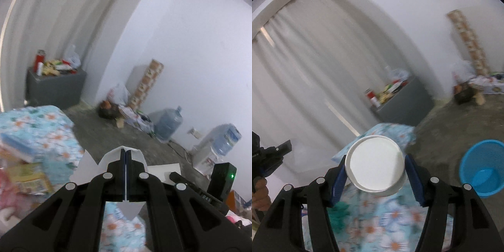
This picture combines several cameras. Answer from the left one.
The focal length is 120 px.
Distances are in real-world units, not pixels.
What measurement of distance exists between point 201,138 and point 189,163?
385 millimetres

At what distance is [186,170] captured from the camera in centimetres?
125.1

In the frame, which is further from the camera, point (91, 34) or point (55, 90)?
point (91, 34)

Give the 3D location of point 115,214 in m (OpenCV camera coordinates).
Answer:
(-0.028, 0.235, 0.252)

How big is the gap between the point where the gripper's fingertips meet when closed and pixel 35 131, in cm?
35.3

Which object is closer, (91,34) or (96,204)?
(96,204)

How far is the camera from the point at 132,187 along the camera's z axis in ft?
0.235

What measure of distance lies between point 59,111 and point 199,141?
1.663m

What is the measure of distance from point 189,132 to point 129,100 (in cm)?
93.0

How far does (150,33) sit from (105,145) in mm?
1431

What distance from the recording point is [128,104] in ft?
5.160

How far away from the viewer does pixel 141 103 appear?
60.39 inches

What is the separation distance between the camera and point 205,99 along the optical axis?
3.995ft

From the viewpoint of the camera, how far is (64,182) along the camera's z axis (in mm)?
260

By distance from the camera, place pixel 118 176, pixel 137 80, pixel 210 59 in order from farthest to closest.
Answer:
pixel 137 80 → pixel 210 59 → pixel 118 176

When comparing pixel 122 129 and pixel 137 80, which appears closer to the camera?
pixel 122 129

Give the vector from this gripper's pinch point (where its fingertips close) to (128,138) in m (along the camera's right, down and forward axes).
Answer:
(0.032, 0.097, 1.141)

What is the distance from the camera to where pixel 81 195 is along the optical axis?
2.52 inches

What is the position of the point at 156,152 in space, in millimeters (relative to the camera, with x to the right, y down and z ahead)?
(345, 296, 1282)

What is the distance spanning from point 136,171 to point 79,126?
1.096 metres

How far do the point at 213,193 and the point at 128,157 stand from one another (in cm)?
22.8

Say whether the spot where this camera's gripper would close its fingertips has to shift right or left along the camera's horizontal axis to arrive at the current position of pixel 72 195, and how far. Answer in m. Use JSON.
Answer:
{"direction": "left", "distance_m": 0.032}

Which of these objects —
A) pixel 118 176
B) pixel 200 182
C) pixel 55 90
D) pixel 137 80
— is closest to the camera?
pixel 118 176

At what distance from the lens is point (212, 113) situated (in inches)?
48.12

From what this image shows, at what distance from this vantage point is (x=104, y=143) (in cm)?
107.5

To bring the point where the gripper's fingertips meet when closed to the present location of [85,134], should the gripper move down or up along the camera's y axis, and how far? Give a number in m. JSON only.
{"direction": "down", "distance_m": 0.051}

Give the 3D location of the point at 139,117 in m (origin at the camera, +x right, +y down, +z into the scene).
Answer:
(0.164, -0.099, 1.465)
